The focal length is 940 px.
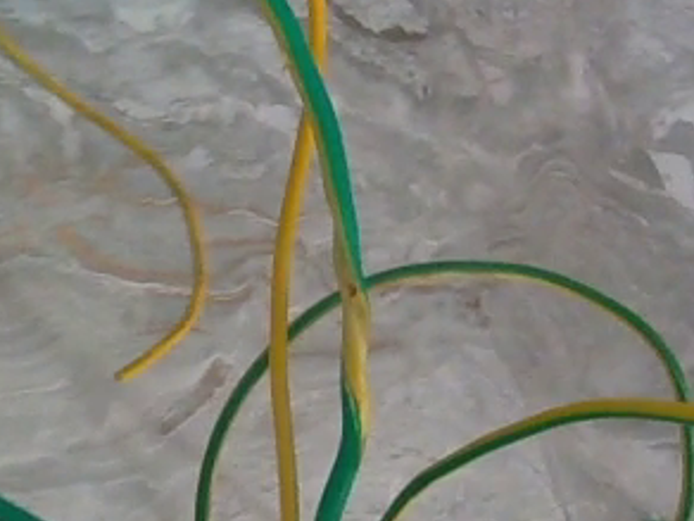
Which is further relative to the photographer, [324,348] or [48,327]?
[324,348]

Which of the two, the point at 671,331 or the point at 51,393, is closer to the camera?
the point at 51,393

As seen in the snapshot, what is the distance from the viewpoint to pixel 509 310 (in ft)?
0.967

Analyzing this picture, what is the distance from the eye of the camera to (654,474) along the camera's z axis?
34.3cm

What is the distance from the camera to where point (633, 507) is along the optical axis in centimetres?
33.2

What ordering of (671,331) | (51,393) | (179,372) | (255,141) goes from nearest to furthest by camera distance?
(51,393) < (179,372) < (255,141) < (671,331)

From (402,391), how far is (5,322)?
116 millimetres

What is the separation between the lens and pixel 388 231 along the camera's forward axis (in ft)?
0.859

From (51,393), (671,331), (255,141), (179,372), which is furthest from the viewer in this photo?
(671,331)

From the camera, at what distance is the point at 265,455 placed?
22.4 cm

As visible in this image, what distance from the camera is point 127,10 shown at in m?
0.211

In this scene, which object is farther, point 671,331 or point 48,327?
point 671,331

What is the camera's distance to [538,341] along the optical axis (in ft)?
0.997

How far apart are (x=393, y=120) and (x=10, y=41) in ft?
0.370

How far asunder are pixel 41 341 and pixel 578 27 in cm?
22.8

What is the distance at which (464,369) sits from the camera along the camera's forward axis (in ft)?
0.910

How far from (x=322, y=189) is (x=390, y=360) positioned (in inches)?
1.99

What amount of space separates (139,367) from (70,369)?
0.66 inches

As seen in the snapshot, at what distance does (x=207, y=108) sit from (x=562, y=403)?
0.524 feet

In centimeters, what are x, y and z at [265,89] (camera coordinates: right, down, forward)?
(-2.1, -4.2, 23.7)

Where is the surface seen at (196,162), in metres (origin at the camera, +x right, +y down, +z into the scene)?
(-0.036, -0.023, 0.220)

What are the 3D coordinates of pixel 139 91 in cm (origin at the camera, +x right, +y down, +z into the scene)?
(-4.7, -3.8, 21.1)

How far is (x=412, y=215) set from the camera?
26.9cm
